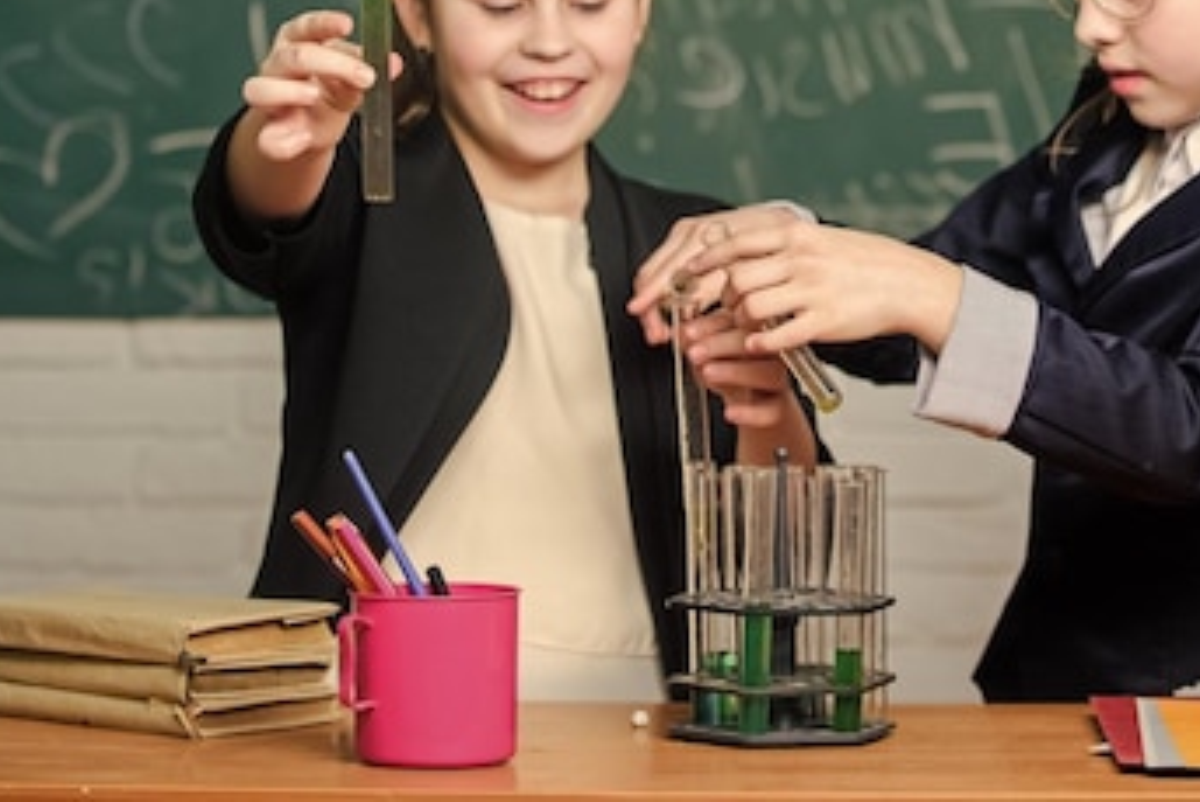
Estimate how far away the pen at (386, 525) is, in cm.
187.1
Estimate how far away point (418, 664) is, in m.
1.83
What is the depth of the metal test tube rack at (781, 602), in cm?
192.8
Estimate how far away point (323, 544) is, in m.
1.91
